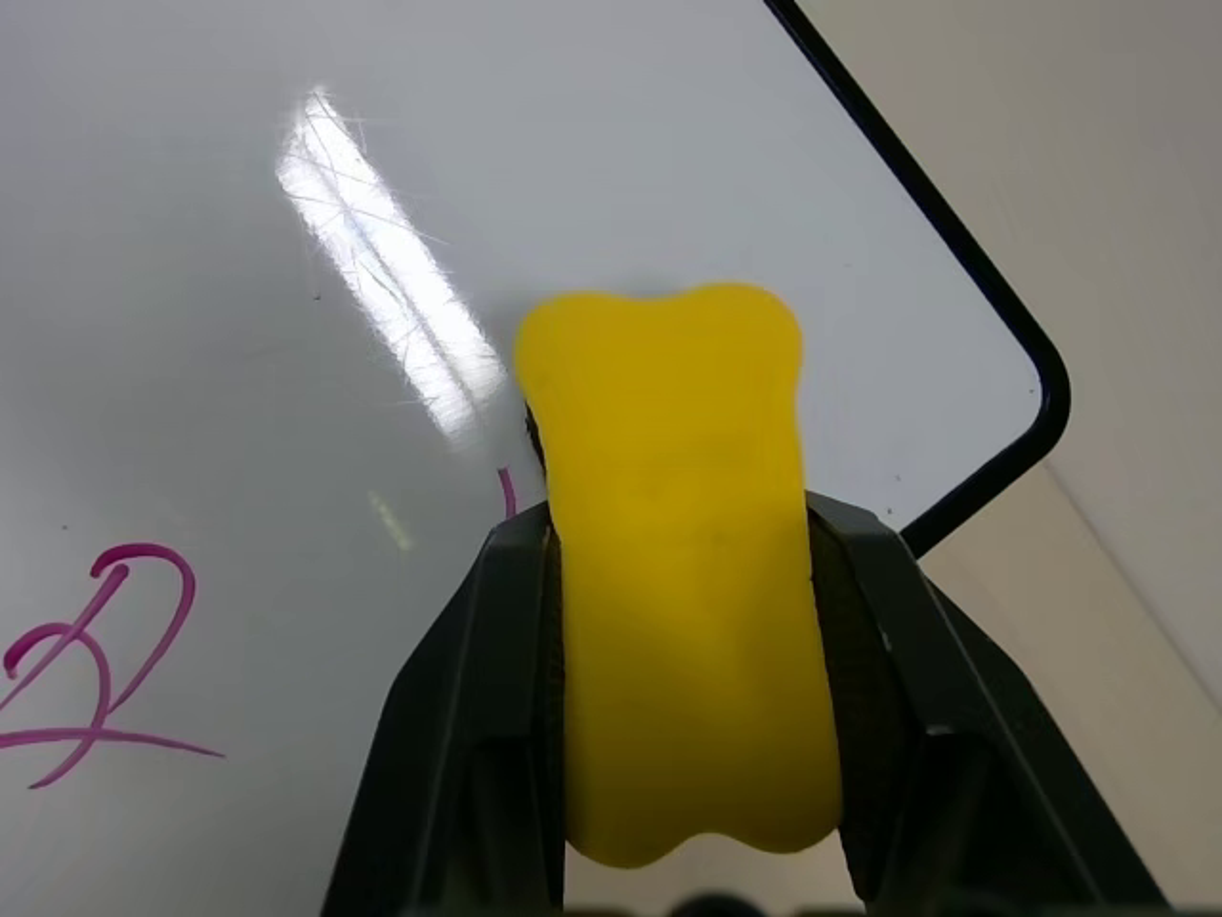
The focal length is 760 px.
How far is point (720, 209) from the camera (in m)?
0.116
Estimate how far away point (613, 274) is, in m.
0.115
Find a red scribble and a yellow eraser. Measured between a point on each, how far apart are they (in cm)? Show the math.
Red scribble: at (73, 631), depth ~ 9.7 cm
Yellow eraser: at (697, 702), depth ~ 7.7 cm
Difference across the image ~ 7.9 cm
Depth difference = 9.7 - 7.7 = 2.0 cm
Straight-line distance = sqrt(difference across the image**2 + depth difference**2) = sqrt(7.9**2 + 2.0**2) = 8.1 cm
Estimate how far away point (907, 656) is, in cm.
6.5
